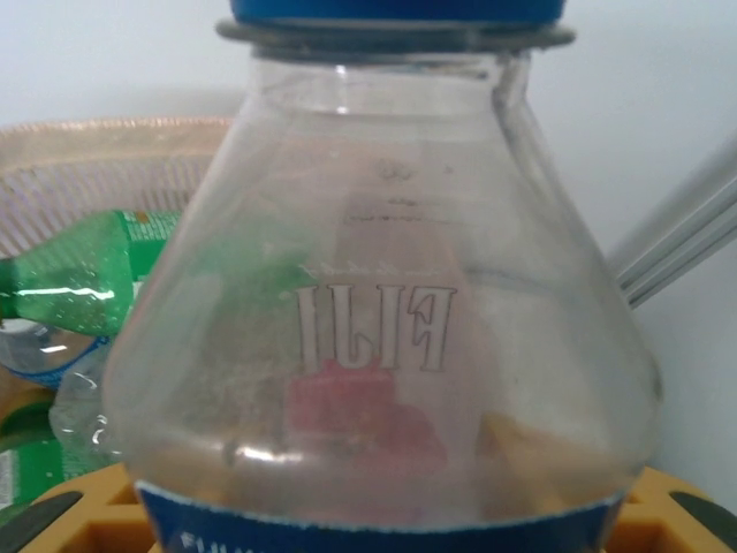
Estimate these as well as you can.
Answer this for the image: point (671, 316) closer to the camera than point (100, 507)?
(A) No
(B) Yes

A

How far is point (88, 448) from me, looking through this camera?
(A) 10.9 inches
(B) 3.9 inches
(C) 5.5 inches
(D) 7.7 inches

D

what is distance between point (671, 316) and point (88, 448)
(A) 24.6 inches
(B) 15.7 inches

A

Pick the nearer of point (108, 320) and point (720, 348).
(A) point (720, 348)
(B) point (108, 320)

B

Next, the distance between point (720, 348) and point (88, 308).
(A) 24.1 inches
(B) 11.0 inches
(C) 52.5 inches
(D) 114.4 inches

A

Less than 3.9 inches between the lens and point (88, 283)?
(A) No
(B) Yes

A

